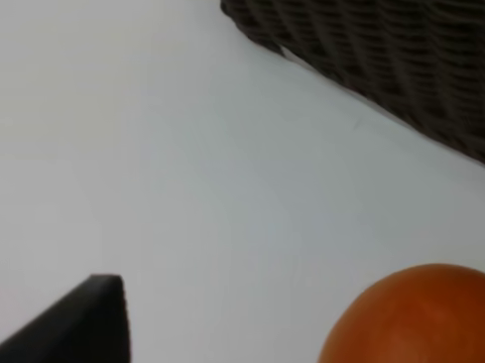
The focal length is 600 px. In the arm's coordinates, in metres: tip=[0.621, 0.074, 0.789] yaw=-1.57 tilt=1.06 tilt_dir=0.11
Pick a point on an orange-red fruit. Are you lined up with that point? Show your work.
Orange-red fruit: at (431, 327)
Spot straight below the gripper: (353, 352)
Gap right in the image ≈ 0.019 m
Gap up in the image ≈ 0.003 m
Image right, in the arm's axes = (cos(yaw), sin(yaw)) = (cos(-1.57), sin(-1.57)) = (0.001, -1.000)
Image up, in the arm's axes = (-sin(yaw), cos(yaw)) = (1.000, 0.001)
Move = gap right · image right + gap up · image up = 0.019 · (0.001, -1.000) + 0.003 · (1.000, 0.001) = (0.003, -0.019) m
New position = tip + move = (0.621, 0.074) + (0.003, -0.019) = (0.624, 0.055) m
Distance to move = √(0.003² + (-0.019)²) = 0.019 m
Lined up (within 0.02 m)? 0.019 < 0.02, so yes
